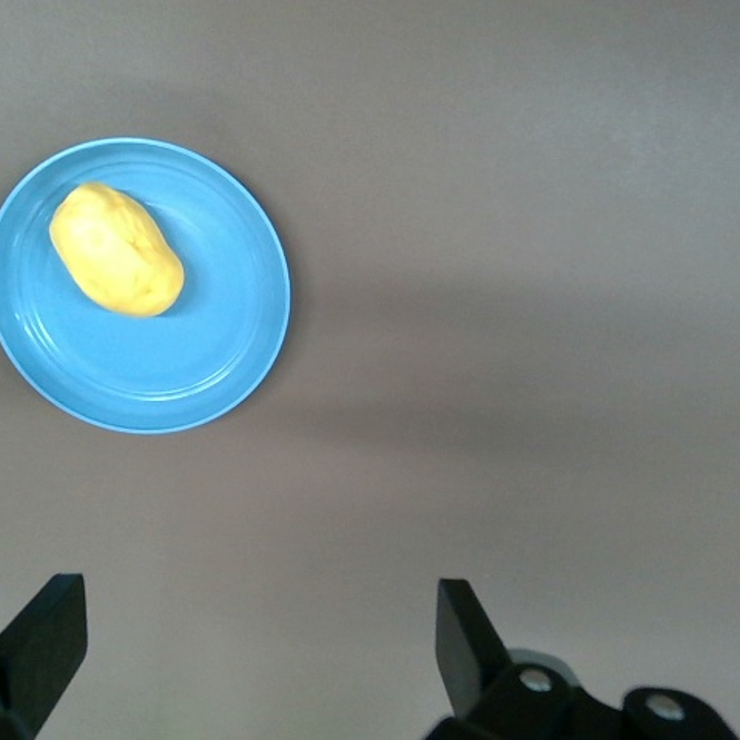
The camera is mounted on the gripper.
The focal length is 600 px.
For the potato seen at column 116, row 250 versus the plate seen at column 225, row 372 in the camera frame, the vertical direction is up.
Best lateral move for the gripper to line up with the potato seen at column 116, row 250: left.
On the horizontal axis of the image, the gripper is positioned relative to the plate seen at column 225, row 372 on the right.
